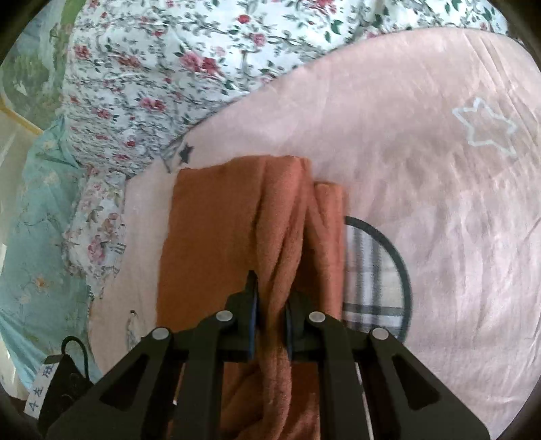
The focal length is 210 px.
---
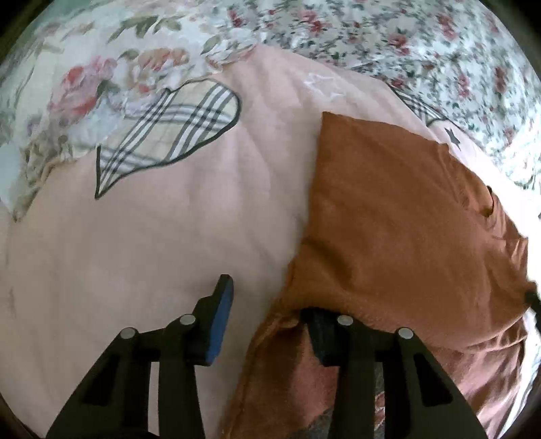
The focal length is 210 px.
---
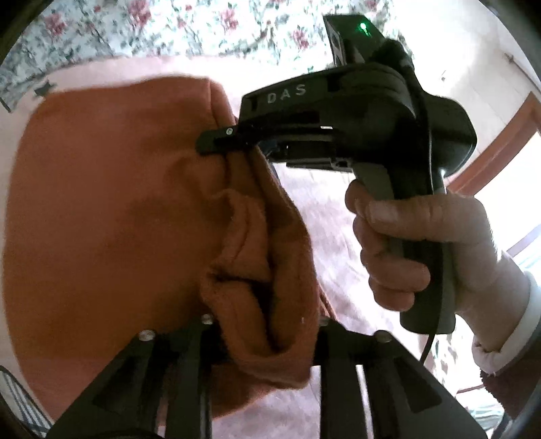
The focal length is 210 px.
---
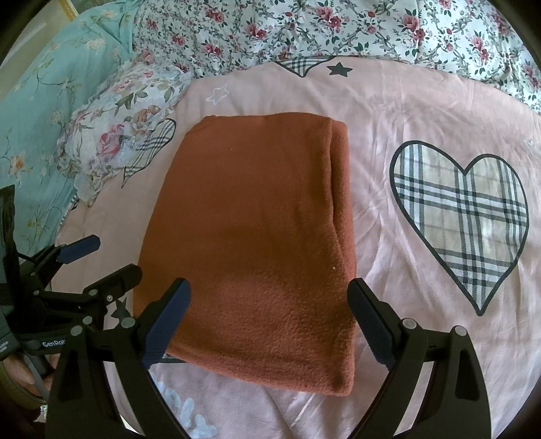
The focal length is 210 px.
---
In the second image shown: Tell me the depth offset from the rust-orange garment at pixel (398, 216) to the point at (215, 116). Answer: 45 millimeters, approximately.
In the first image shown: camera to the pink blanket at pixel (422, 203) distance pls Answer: I'd estimate 100 millimeters.
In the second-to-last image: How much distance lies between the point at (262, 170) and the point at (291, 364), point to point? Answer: Estimated: 112 millimeters.
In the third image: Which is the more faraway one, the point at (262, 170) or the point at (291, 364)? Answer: The farther one is the point at (262, 170).
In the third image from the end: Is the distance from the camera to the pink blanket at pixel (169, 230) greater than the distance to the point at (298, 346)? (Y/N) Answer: Y
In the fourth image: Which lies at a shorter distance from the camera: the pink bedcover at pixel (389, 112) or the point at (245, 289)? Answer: The point at (245, 289) is the nearer one.
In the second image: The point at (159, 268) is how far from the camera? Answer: Looks like 135 millimeters.
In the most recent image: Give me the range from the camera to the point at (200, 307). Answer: It's roughly 172 millimeters from the lens.
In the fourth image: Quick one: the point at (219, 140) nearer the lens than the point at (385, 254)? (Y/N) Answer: N
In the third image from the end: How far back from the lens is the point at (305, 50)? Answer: It's roughly 273 millimeters from the lens.
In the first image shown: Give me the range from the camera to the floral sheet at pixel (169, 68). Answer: Close to 184 millimeters.
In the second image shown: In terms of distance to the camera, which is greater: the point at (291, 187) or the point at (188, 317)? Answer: The point at (291, 187) is the farther one.
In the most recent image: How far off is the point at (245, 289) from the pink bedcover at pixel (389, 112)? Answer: Straight line: 291 millimeters.
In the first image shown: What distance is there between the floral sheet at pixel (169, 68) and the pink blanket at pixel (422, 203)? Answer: Roughly 295 millimeters.
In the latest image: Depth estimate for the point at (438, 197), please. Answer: About 180 millimeters from the camera.
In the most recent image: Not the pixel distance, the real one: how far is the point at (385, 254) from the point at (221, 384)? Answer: Around 209 millimeters.
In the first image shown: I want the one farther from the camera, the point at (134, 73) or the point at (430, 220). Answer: The point at (134, 73) is the more distant one.
